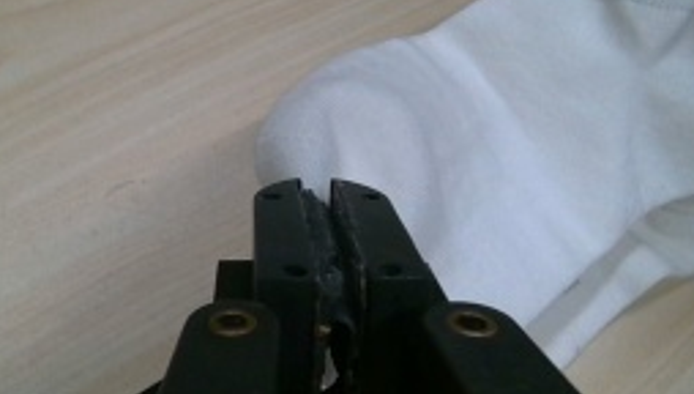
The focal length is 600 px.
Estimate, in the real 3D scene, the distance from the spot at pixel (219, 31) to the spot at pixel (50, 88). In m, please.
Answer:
Just about 0.061 m.
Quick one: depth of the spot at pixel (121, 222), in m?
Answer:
About 0.159 m from the camera.
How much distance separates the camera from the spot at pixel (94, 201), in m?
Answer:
The depth is 0.159 m.
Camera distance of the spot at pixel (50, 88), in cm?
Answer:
I'd say 17.1 cm.
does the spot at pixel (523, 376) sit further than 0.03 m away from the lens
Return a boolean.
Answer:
true
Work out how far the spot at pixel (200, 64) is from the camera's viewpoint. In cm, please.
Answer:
Looks like 19.3 cm.
